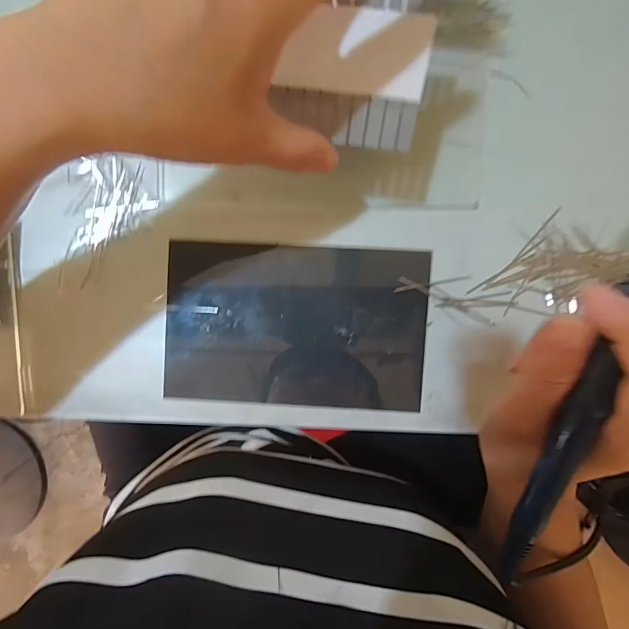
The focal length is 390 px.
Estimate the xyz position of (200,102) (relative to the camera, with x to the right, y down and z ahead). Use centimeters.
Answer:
(-4.1, -7.4, 14.2)

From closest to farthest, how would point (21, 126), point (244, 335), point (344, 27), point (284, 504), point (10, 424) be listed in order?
point (21, 126) → point (344, 27) → point (284, 504) → point (244, 335) → point (10, 424)

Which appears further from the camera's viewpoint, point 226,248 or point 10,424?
point 10,424

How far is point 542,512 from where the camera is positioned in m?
0.181

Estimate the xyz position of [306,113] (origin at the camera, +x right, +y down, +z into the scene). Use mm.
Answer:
(-6, -96, 201)

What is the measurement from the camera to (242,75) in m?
0.145

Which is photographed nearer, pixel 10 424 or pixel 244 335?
pixel 244 335

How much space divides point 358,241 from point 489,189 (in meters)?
0.089

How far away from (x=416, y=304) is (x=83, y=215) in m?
0.229

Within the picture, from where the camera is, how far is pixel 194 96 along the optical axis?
140mm

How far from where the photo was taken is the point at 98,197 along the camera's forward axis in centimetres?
25.3

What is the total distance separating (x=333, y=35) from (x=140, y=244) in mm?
160

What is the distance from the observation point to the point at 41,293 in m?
0.247

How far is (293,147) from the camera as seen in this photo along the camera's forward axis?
182mm

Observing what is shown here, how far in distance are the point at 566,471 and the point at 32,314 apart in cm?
31.8

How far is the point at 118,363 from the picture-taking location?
0.250 metres

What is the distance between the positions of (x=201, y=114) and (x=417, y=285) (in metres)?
0.167

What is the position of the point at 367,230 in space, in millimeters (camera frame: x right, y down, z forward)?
(32, -52, 263)

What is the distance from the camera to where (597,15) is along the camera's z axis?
0.904 ft

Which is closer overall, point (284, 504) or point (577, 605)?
point (284, 504)

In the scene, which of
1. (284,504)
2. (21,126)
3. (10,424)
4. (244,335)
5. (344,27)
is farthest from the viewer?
(10,424)

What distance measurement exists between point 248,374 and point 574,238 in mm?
223

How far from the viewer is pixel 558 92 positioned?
27.4 centimetres
